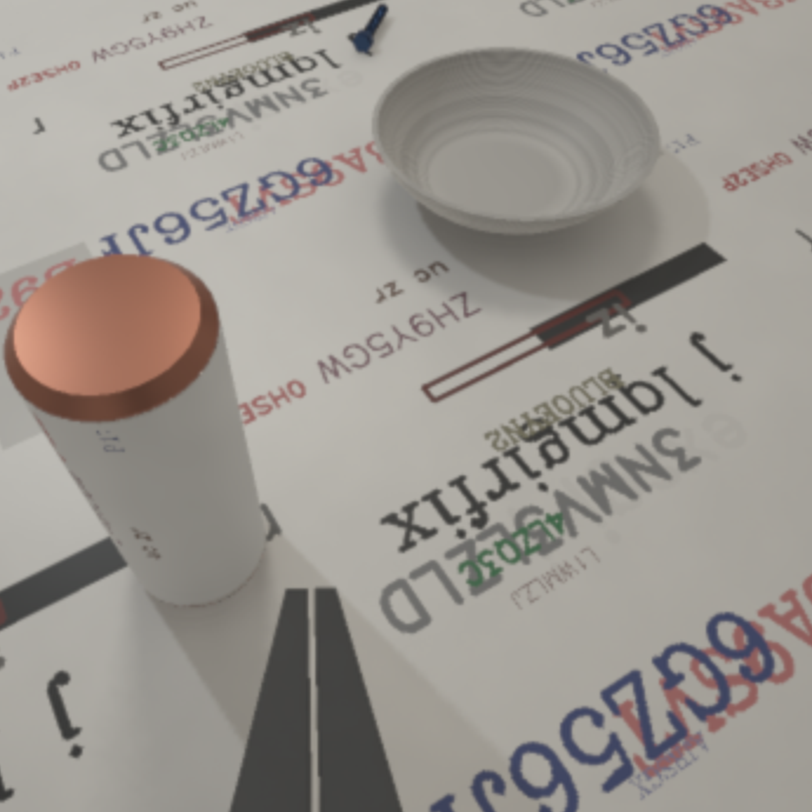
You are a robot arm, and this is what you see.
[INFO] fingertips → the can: 8 cm
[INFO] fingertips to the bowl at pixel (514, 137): right by 12 cm; up by 6 cm; forward by 35 cm
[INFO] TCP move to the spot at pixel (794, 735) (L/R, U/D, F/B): right by 16 cm; down by 12 cm; forward by 9 cm
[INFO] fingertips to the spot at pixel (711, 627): right by 15 cm; down by 10 cm; forward by 12 cm
